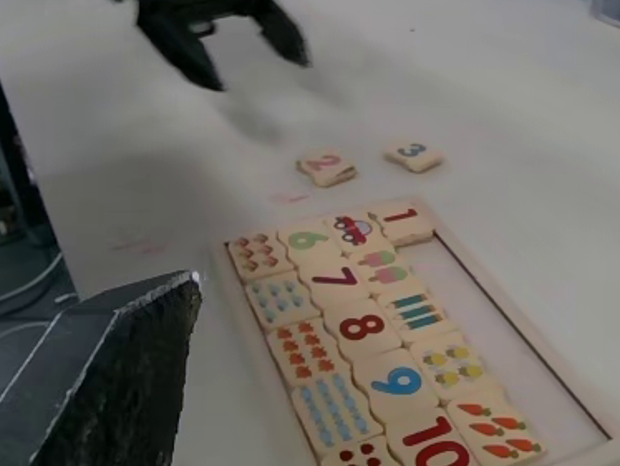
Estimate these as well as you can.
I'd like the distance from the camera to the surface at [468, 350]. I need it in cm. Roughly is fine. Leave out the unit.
29

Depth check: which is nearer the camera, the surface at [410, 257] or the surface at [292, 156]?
surface at [410, 257]

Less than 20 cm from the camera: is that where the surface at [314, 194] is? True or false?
false

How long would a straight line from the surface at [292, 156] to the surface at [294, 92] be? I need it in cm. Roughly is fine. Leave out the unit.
11

